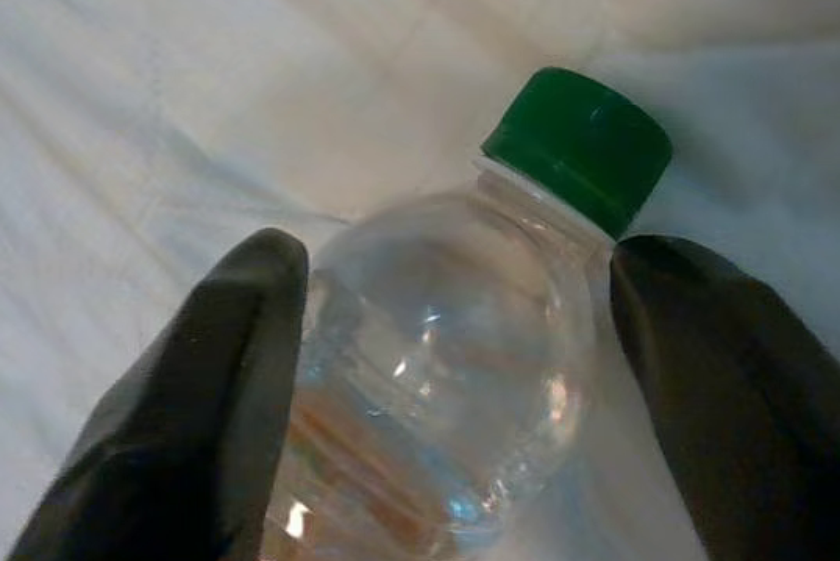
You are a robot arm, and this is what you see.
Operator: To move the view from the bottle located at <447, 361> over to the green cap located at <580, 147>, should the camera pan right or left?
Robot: Right
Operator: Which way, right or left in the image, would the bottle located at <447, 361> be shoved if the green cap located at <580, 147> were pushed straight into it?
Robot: Left
